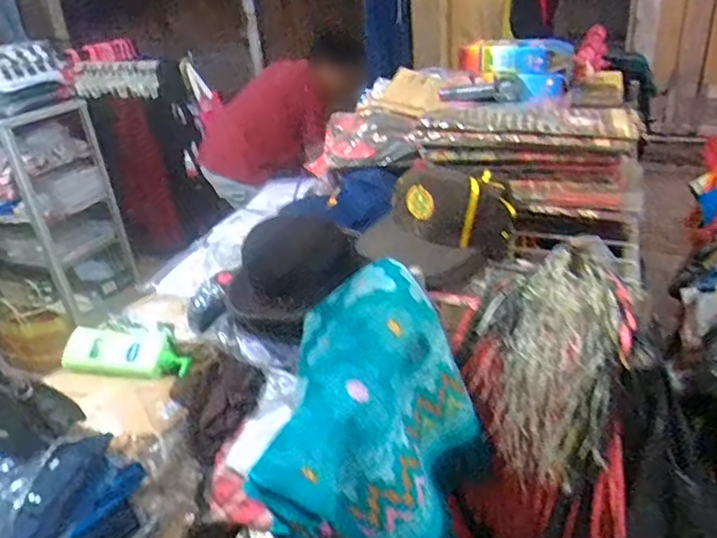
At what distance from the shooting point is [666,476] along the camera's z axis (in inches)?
28.90

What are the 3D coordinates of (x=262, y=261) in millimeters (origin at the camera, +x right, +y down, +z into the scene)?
(-150, -12, 939)

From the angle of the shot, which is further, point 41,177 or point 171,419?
point 41,177

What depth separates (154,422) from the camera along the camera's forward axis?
948 millimetres

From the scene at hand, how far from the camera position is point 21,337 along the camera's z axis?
2.481m

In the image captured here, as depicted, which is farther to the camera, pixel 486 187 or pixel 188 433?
pixel 188 433

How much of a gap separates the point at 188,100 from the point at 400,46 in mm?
1216

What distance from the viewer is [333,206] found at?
1096 millimetres

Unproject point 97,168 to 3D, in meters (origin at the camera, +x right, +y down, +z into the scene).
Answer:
(-1.134, -0.438, 2.622)

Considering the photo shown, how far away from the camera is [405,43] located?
187.4 centimetres

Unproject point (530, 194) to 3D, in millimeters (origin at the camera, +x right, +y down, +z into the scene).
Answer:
(271, -117, 914)

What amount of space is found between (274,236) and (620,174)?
54.1 cm

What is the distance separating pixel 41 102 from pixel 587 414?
2.434m

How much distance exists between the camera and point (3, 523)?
2.476 ft

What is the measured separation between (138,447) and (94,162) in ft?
6.608

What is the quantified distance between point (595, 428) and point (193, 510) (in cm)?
63.6

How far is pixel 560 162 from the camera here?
0.886 metres

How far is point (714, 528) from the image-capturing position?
73.2 cm

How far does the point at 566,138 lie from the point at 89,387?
87.9 cm

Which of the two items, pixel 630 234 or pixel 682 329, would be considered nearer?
pixel 630 234

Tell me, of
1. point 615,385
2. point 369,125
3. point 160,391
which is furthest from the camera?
point 369,125

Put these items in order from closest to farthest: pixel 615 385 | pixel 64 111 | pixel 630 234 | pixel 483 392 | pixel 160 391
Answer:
1. pixel 615 385
2. pixel 483 392
3. pixel 630 234
4. pixel 160 391
5. pixel 64 111

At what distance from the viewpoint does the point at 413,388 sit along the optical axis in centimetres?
70.3
